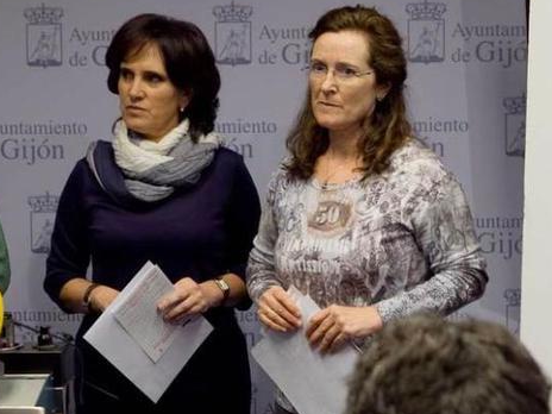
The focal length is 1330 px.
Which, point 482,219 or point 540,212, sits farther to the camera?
point 482,219

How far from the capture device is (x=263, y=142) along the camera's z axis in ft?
12.5

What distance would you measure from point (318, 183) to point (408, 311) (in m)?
0.34

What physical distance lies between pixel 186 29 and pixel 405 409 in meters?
1.85

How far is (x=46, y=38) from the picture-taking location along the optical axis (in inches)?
150

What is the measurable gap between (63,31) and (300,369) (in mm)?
1460

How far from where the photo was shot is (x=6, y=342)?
2.29 metres

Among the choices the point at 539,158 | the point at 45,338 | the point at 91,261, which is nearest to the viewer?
the point at 45,338

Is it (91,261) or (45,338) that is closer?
(45,338)

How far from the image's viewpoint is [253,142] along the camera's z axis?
3825 millimetres

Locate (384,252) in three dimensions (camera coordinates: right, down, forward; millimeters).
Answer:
(224, 95, 2748)

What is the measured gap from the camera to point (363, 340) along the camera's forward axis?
274 cm

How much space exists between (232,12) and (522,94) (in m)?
0.85

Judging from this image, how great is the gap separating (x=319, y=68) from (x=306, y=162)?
0.20m

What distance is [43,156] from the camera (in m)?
3.83

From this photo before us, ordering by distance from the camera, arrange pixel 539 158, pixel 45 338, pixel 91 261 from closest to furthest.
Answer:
pixel 45 338
pixel 539 158
pixel 91 261

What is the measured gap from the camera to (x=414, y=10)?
12.4 ft

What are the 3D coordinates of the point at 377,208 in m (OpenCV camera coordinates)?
(0.21, 0.00, 2.75)

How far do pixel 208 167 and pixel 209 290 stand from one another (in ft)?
0.98

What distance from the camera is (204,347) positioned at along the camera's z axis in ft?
10.1

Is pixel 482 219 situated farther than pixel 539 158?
Yes

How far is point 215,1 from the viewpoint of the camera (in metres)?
3.78

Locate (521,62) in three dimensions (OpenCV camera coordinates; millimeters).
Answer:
(684, -403, 3747)
